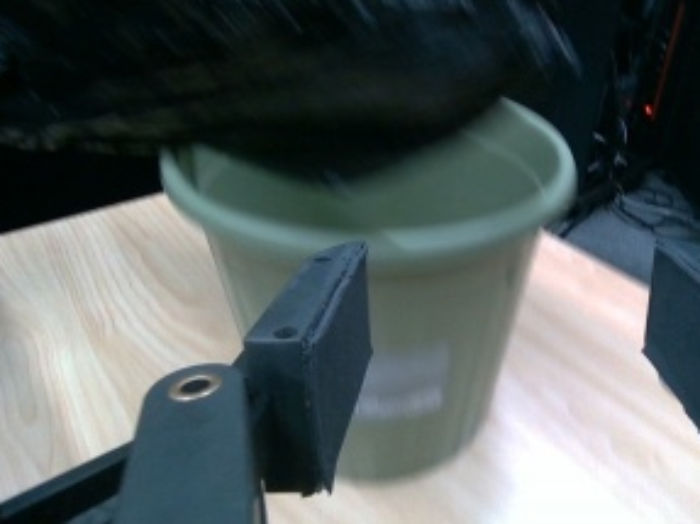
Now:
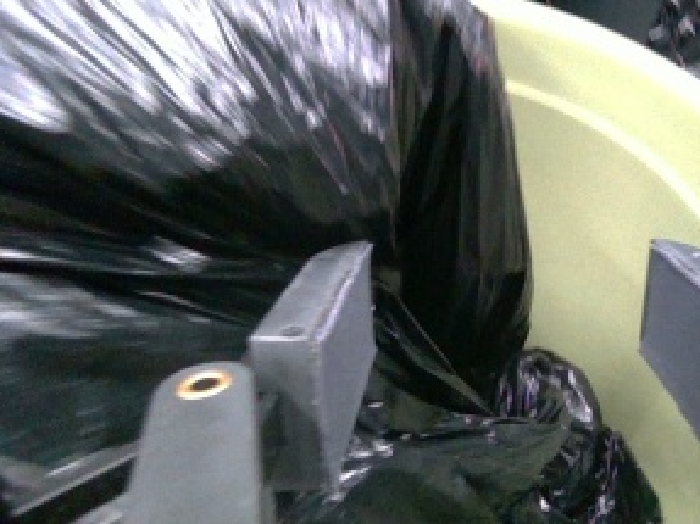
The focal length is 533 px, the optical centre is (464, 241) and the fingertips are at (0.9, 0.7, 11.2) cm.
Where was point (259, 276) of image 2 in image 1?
[291, 145]
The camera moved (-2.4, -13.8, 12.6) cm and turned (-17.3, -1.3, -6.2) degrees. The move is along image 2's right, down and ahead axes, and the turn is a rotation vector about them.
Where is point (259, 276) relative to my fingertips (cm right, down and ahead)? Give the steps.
Same point in image 1: (291, 145)
Lens distortion: small
With the camera's turn undone = (291, 145) rotated by (17.3, 1.3, 6.2) degrees = (307, -55)
Disparity in y = -55 - 276 = -331 px
Pixels from centre = -55 - 241 = -296 px
Depth = (focal length · move down - pixels from centre · move ahead) / disparity = (533 · (-13.8) - (-296) · 12.6) / (-331) = (-7355.4 - (-3729.6)) / (-331) = -3625.8 / (-331) = 11.0 cm
Right of the camera = (x - centre x) · depth / focal length = (259 - 464) · 11.0 / 533 = -4.2 cm
Down from the camera = (y - centre y) · depth / focal length = (276 - 241) · 11.0 / 533 = 0.7 cm
Offset = (right, down, depth) - fingertips = (-4.2, 0.7, 11.0) - (0.9, 0.7, 11.2) = (-5.1, 0.0, -0.2) cm
Would closing now pinch that exact spot? no
